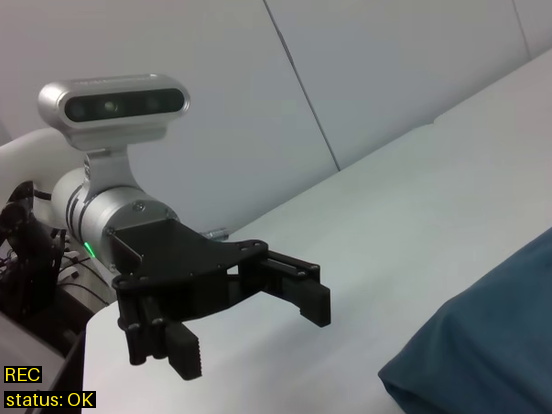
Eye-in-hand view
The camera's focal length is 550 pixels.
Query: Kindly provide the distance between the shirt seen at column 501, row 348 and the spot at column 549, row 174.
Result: 28.3 centimeters
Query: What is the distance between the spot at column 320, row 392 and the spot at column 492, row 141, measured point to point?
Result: 41.7 centimeters
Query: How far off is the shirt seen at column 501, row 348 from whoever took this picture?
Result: 32.7 centimeters
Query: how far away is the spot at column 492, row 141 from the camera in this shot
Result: 68.7 centimeters
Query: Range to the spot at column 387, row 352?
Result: 42.8 centimeters
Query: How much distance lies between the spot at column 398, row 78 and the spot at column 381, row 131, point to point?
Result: 8.8 centimeters
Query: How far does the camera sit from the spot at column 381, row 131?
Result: 90.7 centimeters
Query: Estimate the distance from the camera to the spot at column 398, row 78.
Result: 89.1 centimeters
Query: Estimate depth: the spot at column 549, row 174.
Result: 54.6 centimeters
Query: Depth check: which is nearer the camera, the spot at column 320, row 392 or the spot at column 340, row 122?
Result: the spot at column 320, row 392
